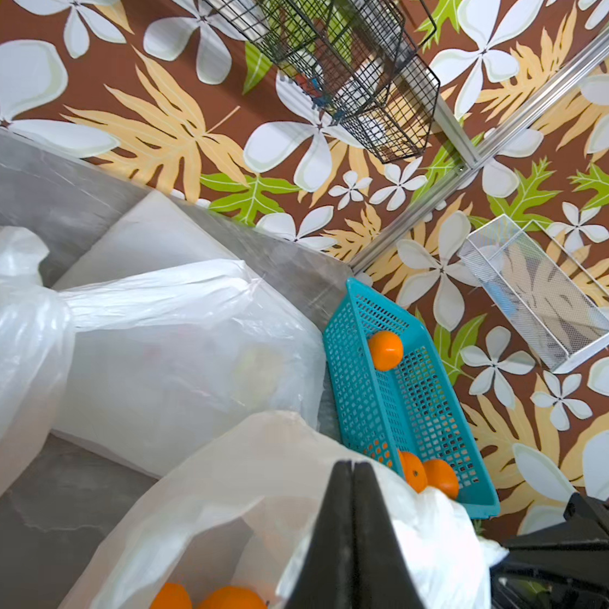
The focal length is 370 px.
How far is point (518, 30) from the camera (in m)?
0.65
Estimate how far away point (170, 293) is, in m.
0.27
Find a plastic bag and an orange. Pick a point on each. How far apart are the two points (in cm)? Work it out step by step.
Plastic bag: pixel (169, 380), depth ≈ 38.7 cm
Orange: pixel (387, 348), depth ≈ 70.0 cm
Difference across the image ≈ 26.3 cm
Depth difference = 70.0 − 38.7 = 31.3 cm
Straight-line distance = √(difference across the image² + depth difference²) = √(26.3² + 31.3²) = 40.9 cm
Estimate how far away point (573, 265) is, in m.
0.71
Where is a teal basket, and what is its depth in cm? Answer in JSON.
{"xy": [398, 407], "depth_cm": 71.5}
